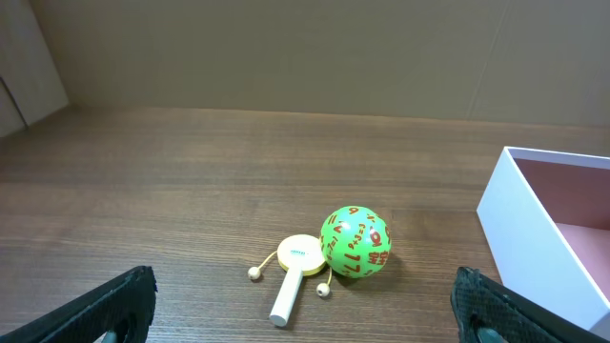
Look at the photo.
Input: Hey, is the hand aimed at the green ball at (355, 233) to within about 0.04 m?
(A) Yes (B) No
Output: B
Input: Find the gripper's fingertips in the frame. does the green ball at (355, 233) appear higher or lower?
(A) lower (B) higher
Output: B
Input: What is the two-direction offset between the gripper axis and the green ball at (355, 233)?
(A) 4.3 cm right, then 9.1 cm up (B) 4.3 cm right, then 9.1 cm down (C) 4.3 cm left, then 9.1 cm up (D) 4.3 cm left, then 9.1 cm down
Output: B
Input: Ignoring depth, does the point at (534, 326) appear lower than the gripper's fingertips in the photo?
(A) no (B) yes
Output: B
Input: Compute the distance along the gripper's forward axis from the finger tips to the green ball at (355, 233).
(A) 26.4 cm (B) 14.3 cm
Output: B
